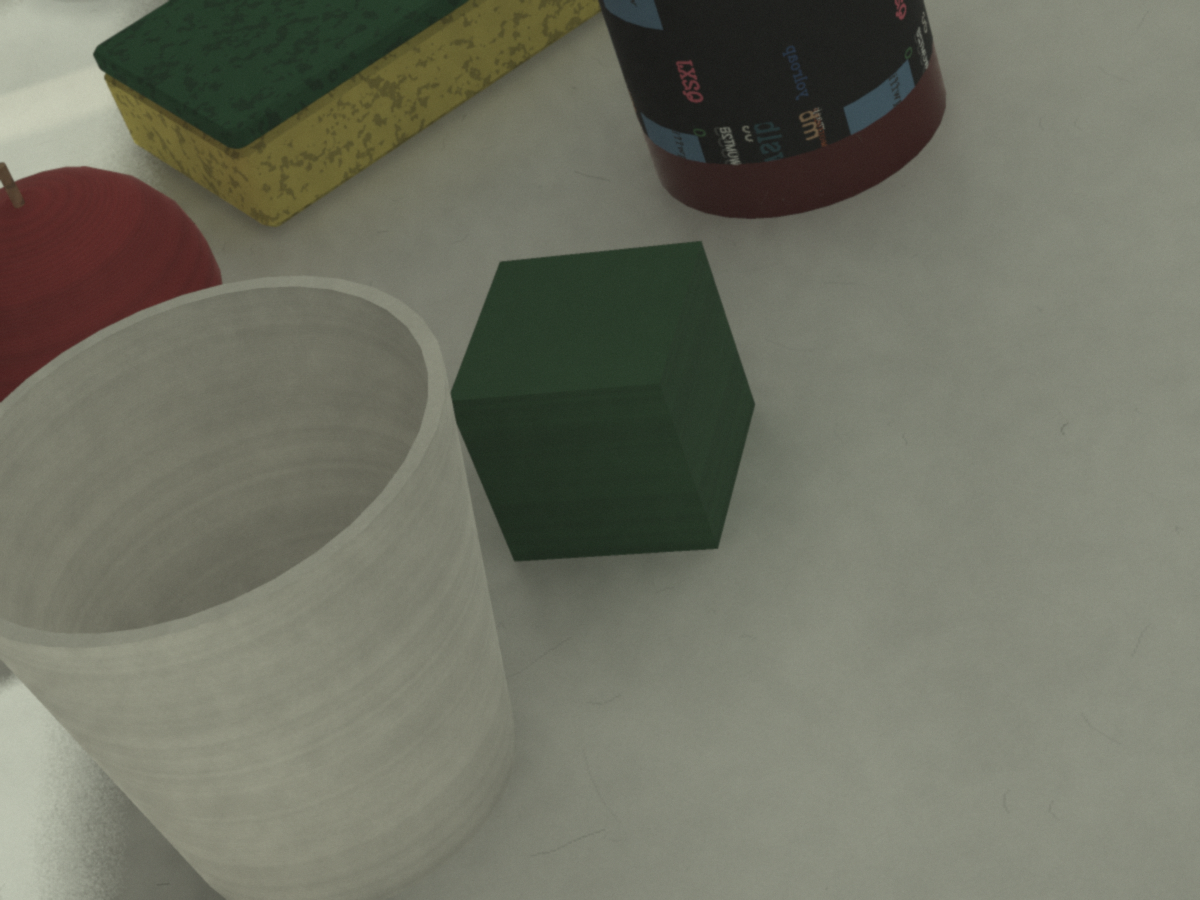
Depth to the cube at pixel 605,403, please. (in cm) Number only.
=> 51.4
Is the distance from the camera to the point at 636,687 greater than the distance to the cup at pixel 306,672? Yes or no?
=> yes
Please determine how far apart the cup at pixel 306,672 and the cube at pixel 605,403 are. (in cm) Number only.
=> 9.6
